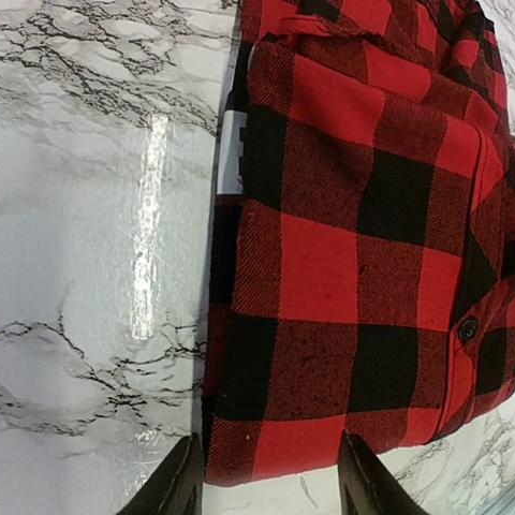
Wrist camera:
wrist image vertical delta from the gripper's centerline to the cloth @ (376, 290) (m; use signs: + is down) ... -0.013
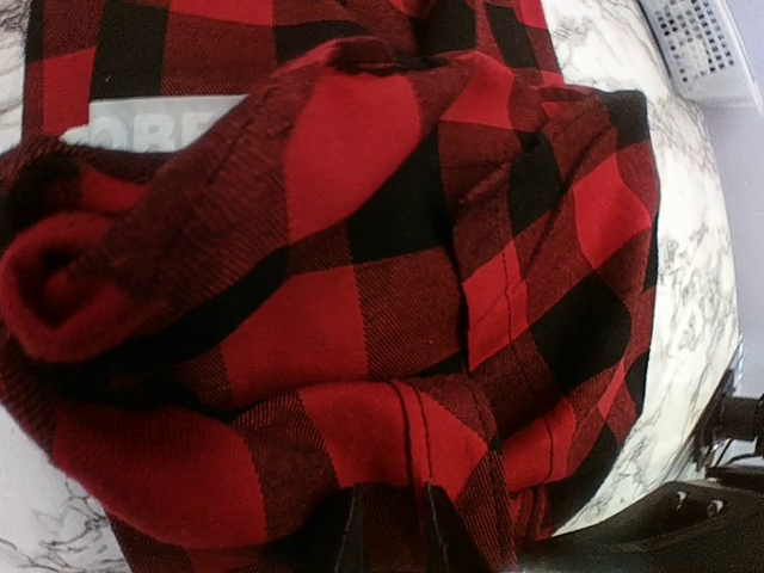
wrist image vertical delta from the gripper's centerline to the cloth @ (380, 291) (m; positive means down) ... -0.042
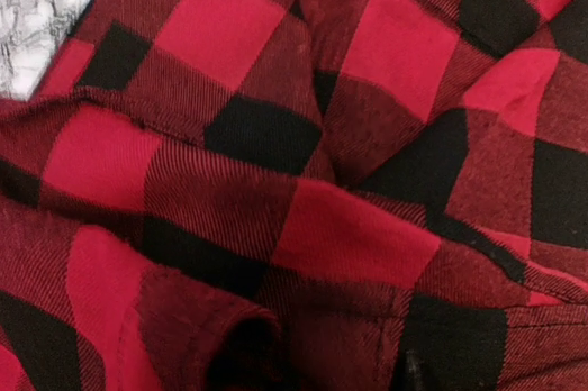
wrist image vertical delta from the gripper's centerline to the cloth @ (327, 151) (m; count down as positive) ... -0.045
